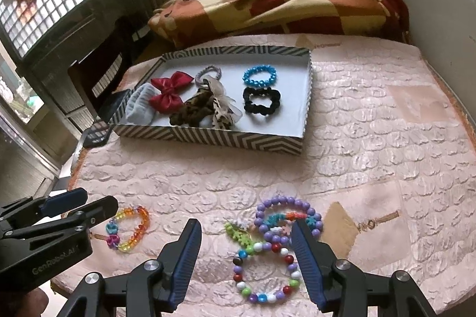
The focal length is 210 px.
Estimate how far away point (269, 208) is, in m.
0.232
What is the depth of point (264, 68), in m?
0.359
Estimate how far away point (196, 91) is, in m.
0.362
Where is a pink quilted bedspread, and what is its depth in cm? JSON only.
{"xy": [388, 143], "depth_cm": 24.8}
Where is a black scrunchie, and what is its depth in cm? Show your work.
Location: (268, 92)
Opposite edges: (244, 101), (279, 101)
Span in pixels = 279 − 244 = 35 px
Actual span ≈ 5.3 cm
Depth = focal length × actual span / span in pixels = 210 × 5.3 / 35 = 31.8 cm
